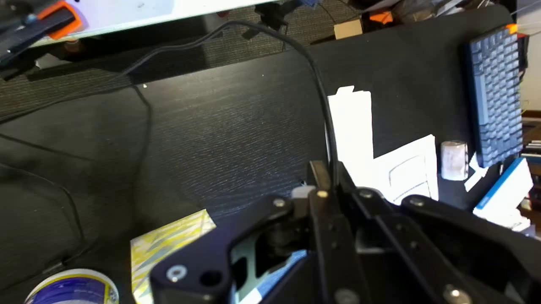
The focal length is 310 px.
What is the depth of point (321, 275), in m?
0.08
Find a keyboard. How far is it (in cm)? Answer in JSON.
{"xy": [493, 49], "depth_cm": 66.5}
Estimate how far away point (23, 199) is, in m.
0.37
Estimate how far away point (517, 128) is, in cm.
76.4
